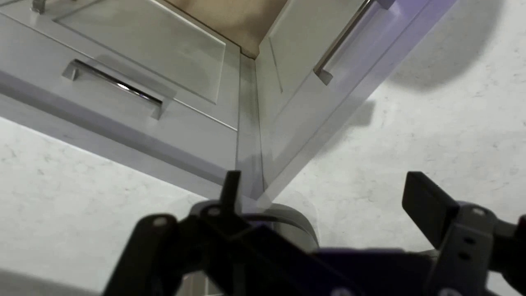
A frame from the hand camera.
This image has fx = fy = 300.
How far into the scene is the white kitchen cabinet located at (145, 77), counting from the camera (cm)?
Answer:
57.8 centimetres
